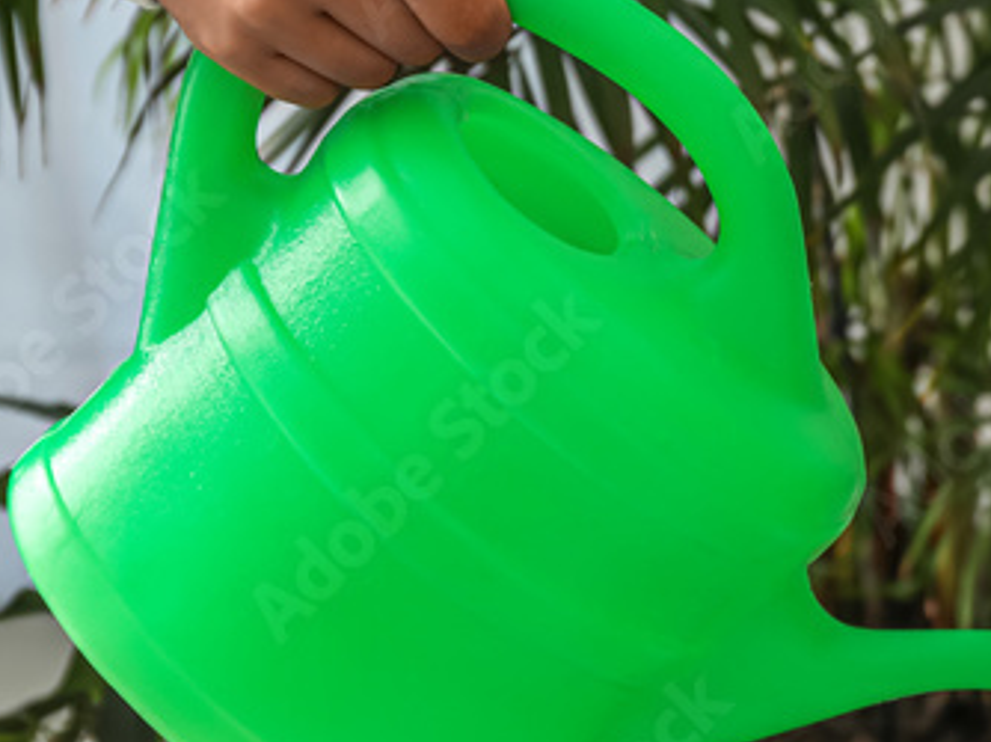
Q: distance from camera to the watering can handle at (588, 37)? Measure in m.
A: About 1.002 metres from the camera.
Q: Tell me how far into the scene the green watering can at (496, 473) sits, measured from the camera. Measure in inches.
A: Roughly 36.8 inches from the viewpoint.
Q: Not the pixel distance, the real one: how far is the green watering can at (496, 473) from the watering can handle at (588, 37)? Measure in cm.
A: About 13.5 centimetres.
